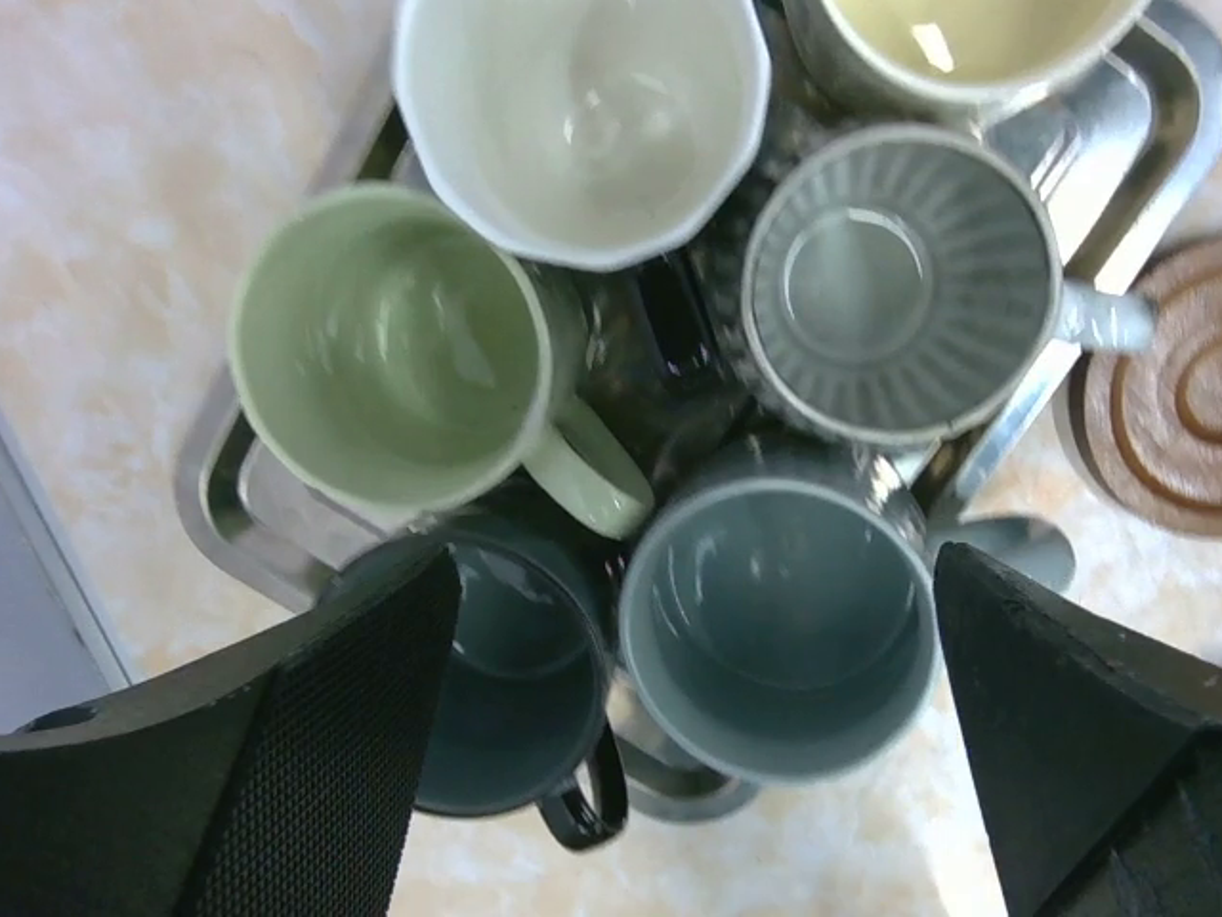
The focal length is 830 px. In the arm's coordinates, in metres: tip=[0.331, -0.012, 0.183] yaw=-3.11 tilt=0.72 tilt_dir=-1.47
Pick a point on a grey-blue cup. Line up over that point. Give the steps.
Grey-blue cup: pixel (779, 644)
Where the gripper would land: (712, 486)
Error right in the picture ≈ 0.020 m
Error up in the picture ≈ -0.059 m
Picture right, in the arm's axes = (cos(yaw), sin(yaw)) = (cos(-3.11), sin(-3.11)) = (-1.000, -0.032)
Picture up, in the arm's axes = (-sin(yaw), cos(yaw)) = (0.032, -1.000)
Move = error right × picture right + error up × picture up = 0.020 × (-1.000, -0.032) + (-0.059) × (0.032, -1.000) = (-0.022, 0.058) m
Goal = tip + move = (0.331, -0.012) + (-0.022, 0.058) = (0.309, 0.046) m
Distance to move = √((-0.022)² + 0.058²) = 0.062 m
Lined up already (within 0.02 m)? 0.062 ≥ 0.02, so no
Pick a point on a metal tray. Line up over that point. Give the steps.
Metal tray: pixel (1117, 144)
Where the gripper would land: (712, 486)
Error right in the picture ≈ 0.137 m
Error up in the picture ≈ 0.108 m
Picture right, in the arm's axes = (cos(yaw), sin(yaw)) = (cos(-3.11), sin(-3.11)) = (-1.000, -0.032)
Picture up, in the arm's axes = (-sin(yaw), cos(yaw)) = (0.032, -1.000)
Move = error right × picture right + error up × picture up = 0.137 × (-1.000, -0.032) + 0.108 × (0.032, -1.000) = (-0.134, -0.112) m
Goal = tip + move = (0.331, -0.012) + (-0.134, -0.112) = (0.197, -0.124) m
Distance to move = √((-0.134)² + (-0.112)²) = 0.175 m
Lined up already (within 0.02 m)? 0.175 ≥ 0.02, so no
